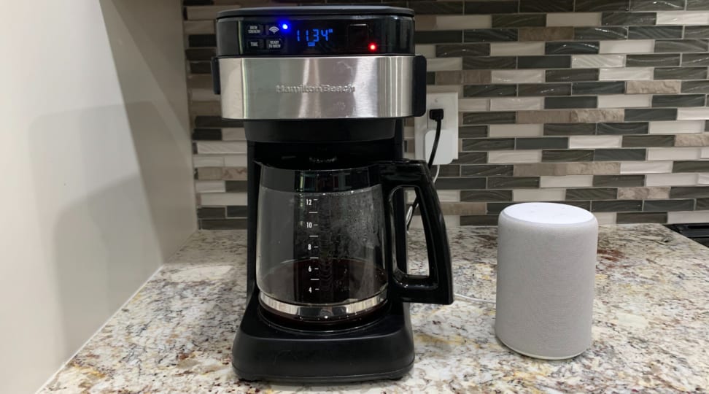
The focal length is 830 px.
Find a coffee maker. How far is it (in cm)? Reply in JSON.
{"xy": [329, 190], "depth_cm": 79.2}
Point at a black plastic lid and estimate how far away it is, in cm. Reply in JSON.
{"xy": [316, 11], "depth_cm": 73.6}
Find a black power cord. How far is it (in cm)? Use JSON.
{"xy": [434, 148], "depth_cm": 118.6}
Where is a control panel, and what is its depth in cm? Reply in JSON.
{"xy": [314, 33], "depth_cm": 73.8}
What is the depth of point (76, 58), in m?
0.835
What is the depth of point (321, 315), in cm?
79.4
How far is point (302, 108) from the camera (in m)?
0.746
